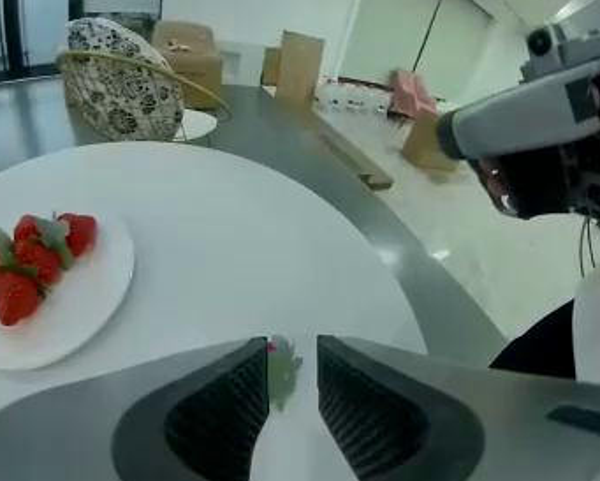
Kindly provide the distance between the plate at (90, 305) and the spot at pixel (132, 120). Tell me briefly. approx 0.63 m
is the spot at pixel (132, 120) closer than 0.4 m to the camera
Answer yes or no. No.
Tell me the distance from the camera to the plate at (90, 305). Answer in a sentence. The camera is 0.16 m from the plate at (90, 305).
Give me the direct distance from the spot at pixel (314, 252) to the spot at pixel (217, 23). Answer in a sentence. It's about 3.29 m.
Please identify which of the spot at pixel (416, 101) and the spot at pixel (217, 23) is nearest the camera. Tell me briefly. Should be the spot at pixel (217, 23).
Which object, the spot at pixel (314, 252) or the spot at pixel (310, 13), has more distance to the camera? Tell me briefly. Looks like the spot at pixel (310, 13).
depth from camera for the spot at pixel (94, 281)
Answer in a sentence. The depth is 0.17 m.
